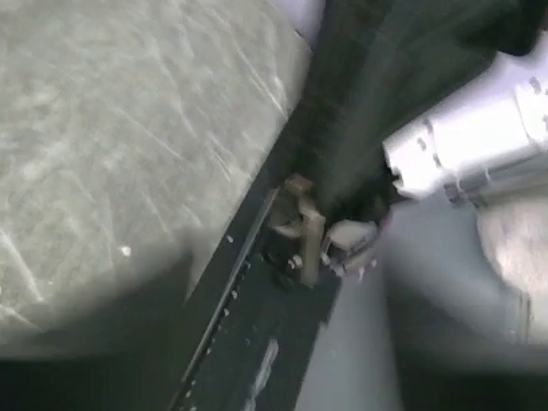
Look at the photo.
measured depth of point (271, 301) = 21.9 inches
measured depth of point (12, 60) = 17.9 inches
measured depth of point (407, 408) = 25.4 inches
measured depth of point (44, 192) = 17.3 inches
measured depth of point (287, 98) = 26.9 inches
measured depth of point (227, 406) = 19.1 inches
